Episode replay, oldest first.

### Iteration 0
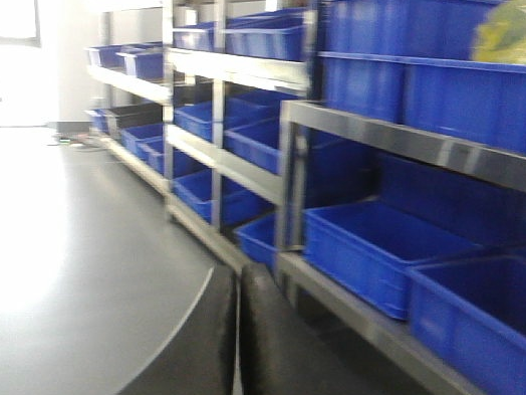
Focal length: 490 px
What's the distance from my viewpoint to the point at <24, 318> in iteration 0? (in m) 1.87

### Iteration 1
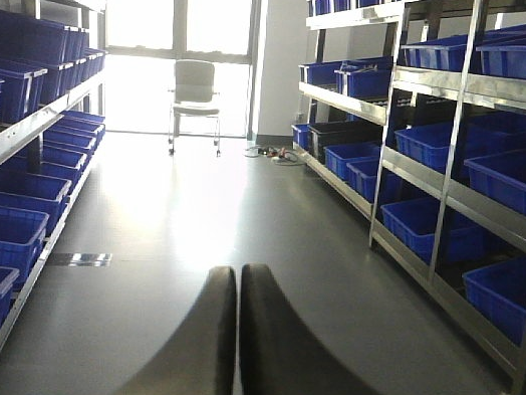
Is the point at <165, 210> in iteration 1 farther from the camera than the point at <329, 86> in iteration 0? Yes
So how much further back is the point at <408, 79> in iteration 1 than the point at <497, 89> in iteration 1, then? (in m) 0.66
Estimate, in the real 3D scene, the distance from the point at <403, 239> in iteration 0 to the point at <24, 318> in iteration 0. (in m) 1.42
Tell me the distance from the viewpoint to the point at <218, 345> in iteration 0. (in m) 0.08
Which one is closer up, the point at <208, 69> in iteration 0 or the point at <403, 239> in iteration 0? point at <403, 239> in iteration 0
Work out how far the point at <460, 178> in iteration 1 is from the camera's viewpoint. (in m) 2.01
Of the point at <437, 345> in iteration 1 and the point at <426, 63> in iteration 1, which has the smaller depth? point at <437, 345> in iteration 1
